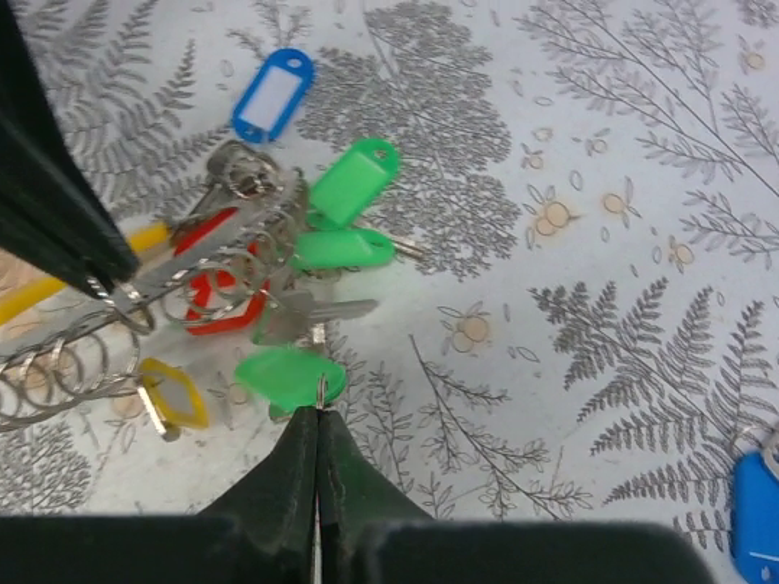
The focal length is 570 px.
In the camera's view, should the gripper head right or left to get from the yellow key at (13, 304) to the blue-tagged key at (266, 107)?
Right
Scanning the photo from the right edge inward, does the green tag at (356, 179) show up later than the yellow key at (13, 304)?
No
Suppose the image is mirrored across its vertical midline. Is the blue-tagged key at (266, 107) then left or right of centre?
Right
